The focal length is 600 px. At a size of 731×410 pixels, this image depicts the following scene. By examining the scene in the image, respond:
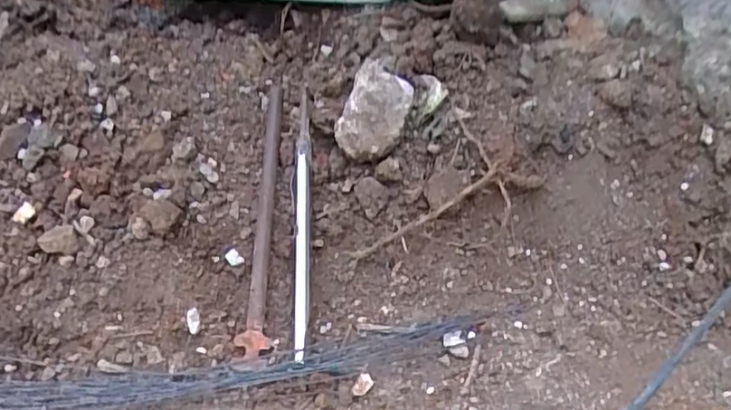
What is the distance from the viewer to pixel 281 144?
36.18 inches

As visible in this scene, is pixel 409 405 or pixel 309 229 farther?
pixel 309 229

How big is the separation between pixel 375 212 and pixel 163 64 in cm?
40.4

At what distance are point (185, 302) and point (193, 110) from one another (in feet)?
0.97

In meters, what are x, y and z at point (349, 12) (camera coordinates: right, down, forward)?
(-0.026, -0.317, 0.991)

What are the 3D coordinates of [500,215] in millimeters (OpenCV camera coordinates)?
(206, 16, 911)

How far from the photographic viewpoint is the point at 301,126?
93.0 cm

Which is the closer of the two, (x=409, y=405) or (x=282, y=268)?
(x=409, y=405)

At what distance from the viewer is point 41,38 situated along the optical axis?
94.6 cm

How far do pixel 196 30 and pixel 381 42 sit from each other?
1.036 feet

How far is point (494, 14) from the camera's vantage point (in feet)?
3.11

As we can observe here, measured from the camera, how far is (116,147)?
2.903 ft

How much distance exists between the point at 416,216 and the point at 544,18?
1.466 ft

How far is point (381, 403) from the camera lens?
74.8 centimetres

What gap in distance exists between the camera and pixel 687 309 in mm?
838

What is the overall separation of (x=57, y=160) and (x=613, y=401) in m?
0.81

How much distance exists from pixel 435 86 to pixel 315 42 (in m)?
0.24

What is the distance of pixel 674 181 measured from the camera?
923 mm

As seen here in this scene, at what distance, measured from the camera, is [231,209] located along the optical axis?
888mm

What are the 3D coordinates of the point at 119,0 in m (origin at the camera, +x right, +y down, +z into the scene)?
(-0.472, -0.393, 1.163)

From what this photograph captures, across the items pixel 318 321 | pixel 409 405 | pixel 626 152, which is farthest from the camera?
pixel 626 152

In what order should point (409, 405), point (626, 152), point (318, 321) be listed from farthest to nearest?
point (626, 152)
point (318, 321)
point (409, 405)
